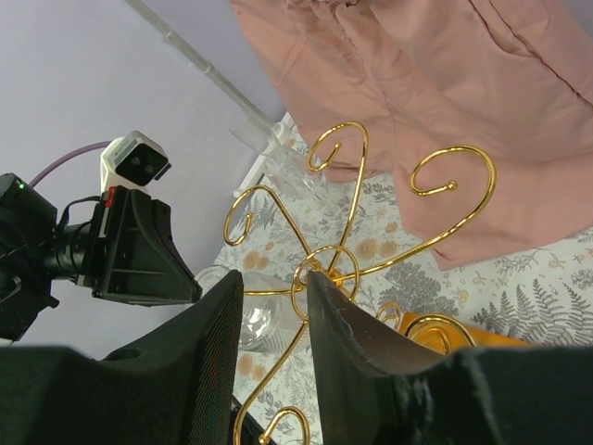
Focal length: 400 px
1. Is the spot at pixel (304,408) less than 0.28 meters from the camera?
No
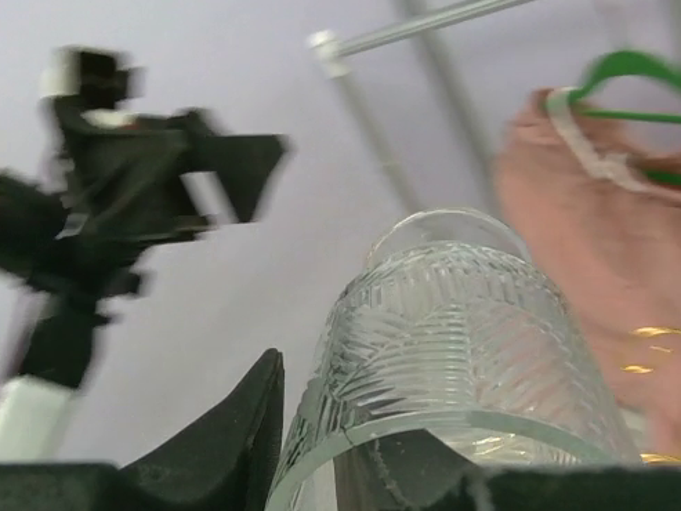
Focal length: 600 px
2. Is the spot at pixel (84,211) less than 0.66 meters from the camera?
Yes
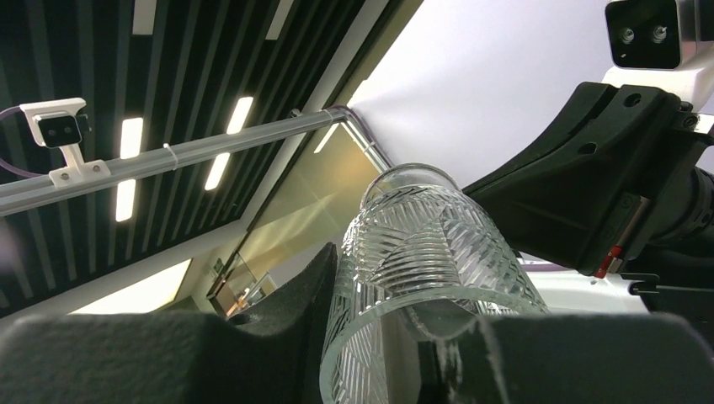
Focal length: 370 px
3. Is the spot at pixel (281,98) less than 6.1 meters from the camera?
Yes
